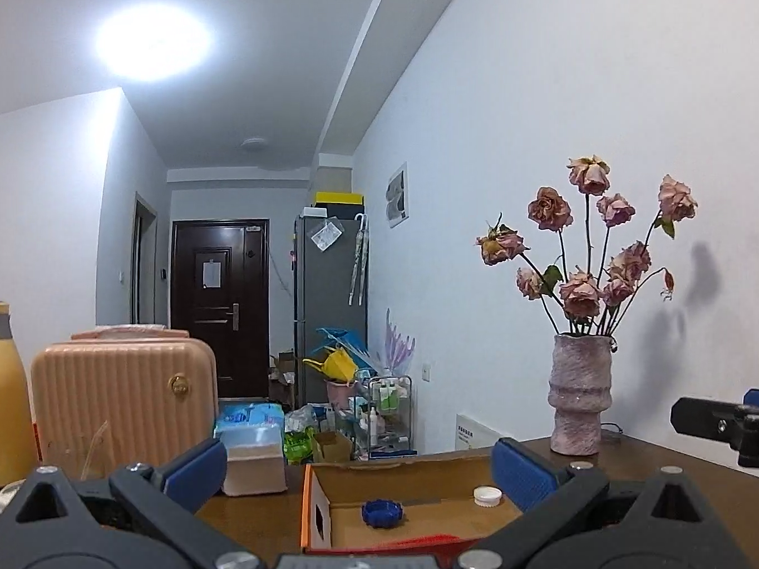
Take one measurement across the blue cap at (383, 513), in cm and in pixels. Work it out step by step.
Real size ≈ 5.6 cm
Edges: (360, 513), (404, 513)
Size in pixels = 404 - 360 = 44 px
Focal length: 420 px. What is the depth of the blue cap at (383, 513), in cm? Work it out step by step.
Distance from the camera = focal length · real size / size in pixels = 420 · 5.6 / 44 = 53.5 cm
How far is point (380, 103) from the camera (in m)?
2.688
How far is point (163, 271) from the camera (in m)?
4.300
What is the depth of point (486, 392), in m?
1.505
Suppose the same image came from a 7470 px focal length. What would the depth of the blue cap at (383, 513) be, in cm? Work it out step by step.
Distance from the camera = focal length · real size / size in pixels = 7470 · 5.6 / 44 = 950.7 cm
